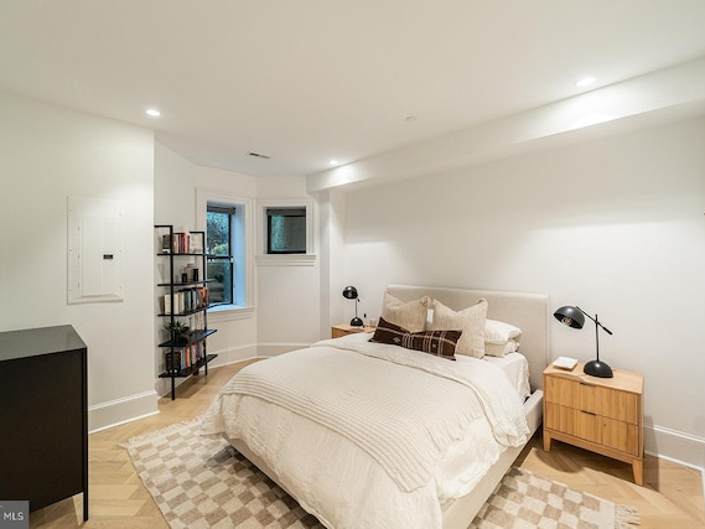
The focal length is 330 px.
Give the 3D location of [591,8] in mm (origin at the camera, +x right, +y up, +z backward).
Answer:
(1142, 1232, -1642)

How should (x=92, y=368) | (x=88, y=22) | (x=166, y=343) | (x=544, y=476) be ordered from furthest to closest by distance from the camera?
(x=166, y=343)
(x=92, y=368)
(x=544, y=476)
(x=88, y=22)

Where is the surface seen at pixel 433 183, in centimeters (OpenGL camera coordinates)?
(90, 91, -378)

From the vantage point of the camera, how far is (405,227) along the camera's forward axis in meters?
4.05

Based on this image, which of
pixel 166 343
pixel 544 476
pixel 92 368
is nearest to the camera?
pixel 544 476

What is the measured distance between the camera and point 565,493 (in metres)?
2.09

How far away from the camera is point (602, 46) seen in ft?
6.33

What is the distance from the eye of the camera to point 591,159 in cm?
277

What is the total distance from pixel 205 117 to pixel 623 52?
9.59 feet

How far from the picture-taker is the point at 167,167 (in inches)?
140

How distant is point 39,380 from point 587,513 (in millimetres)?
3093

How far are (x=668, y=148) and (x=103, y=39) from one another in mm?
3706

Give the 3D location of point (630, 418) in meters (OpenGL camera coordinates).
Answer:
(1.77, -0.98, -2.20)

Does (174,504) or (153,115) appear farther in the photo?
(153,115)

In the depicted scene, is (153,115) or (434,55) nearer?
(434,55)

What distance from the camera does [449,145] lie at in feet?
10.5

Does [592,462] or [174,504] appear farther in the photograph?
[592,462]

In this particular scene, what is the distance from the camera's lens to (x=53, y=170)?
8.19 feet

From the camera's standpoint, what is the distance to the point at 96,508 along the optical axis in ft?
6.15

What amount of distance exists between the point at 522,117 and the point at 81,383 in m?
3.56

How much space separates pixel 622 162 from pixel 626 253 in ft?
2.28

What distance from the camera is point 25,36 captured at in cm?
173

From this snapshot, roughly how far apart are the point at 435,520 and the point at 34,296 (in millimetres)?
3048
